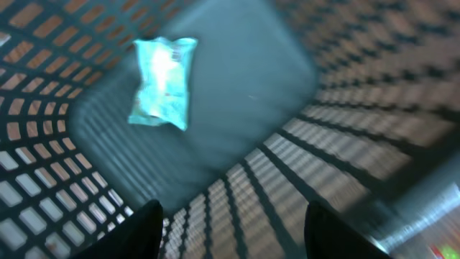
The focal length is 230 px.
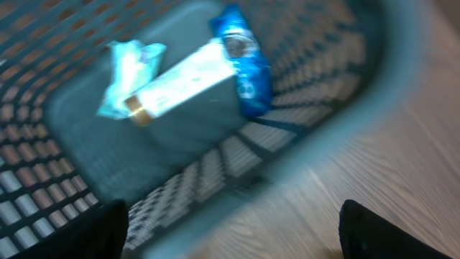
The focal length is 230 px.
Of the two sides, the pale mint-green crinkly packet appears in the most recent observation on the left.
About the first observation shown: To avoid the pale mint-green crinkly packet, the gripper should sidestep right.
